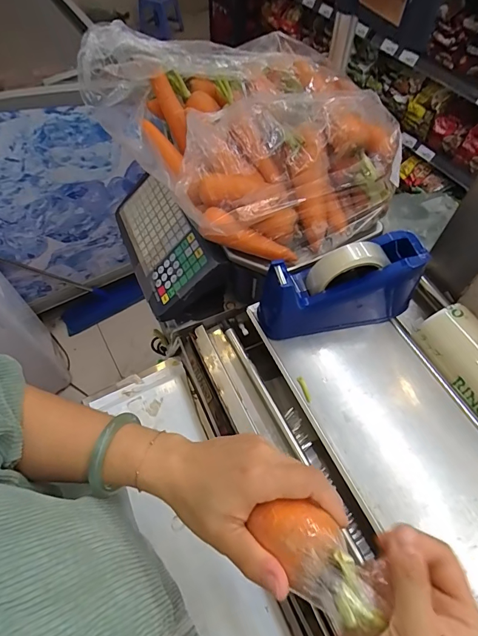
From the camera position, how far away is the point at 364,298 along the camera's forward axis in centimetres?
48.0

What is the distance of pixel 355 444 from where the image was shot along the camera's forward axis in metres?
0.440

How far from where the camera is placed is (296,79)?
0.531 m

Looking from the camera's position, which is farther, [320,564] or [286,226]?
[286,226]

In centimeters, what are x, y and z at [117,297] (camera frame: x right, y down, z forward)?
(-53.1, -8.9, 165.5)

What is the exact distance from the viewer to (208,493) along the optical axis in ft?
0.853

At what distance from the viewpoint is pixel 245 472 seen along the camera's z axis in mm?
254

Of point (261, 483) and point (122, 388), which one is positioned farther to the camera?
point (122, 388)

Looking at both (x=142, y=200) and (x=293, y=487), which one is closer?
(x=293, y=487)

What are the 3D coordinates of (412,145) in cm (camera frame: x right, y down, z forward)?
(73.8, -73.5, 160.5)

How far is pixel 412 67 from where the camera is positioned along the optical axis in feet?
4.897

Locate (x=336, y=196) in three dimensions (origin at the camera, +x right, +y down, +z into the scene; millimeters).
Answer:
(136, -169, 523)

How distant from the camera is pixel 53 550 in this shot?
0.718 feet

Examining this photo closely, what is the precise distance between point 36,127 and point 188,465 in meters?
1.161

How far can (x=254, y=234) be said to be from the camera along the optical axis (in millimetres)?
525

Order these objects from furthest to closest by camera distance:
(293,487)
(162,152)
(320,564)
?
(162,152) → (293,487) → (320,564)

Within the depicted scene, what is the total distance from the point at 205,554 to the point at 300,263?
1.289ft

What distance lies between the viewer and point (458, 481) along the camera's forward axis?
16.37 inches

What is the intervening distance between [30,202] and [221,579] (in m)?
1.246

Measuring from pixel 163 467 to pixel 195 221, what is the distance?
32.0cm

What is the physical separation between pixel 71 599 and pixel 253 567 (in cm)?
10.2

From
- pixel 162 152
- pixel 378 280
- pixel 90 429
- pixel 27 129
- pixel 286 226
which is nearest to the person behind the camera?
pixel 90 429

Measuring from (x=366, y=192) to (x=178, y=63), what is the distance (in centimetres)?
34.6
